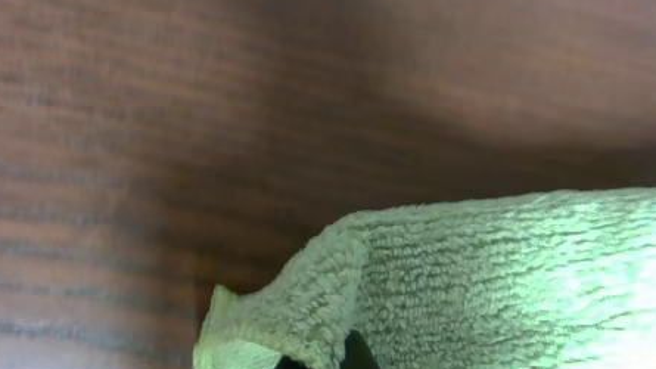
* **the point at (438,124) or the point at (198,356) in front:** The point at (198,356).
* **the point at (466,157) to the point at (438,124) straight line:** 16 mm.
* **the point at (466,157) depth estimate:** 180 mm.
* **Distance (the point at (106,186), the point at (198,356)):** 57 mm.
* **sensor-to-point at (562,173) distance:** 194 mm.
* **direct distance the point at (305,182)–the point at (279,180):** 9 mm.
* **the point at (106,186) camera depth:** 140 mm.
